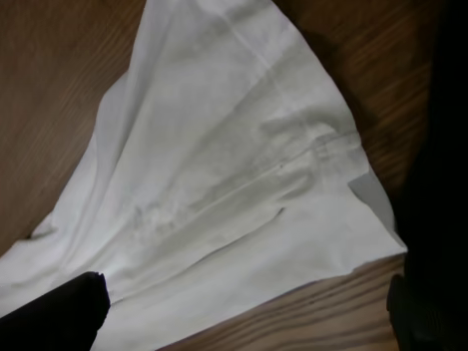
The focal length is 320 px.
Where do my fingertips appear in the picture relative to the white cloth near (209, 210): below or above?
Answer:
The fingertips appear below the white cloth near (209, 210) in the picture.
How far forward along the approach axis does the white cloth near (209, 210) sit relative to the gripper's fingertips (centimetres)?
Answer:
Roughly 12.3 centimetres ahead of the tips.
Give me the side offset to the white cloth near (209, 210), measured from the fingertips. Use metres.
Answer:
Estimate: 0.027 metres to the left.
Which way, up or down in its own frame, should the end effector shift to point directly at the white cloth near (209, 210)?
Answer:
You'd move down.
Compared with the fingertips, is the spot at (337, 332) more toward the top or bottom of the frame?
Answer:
The spot at (337, 332) is closer to the bottom edge than the fingertips.
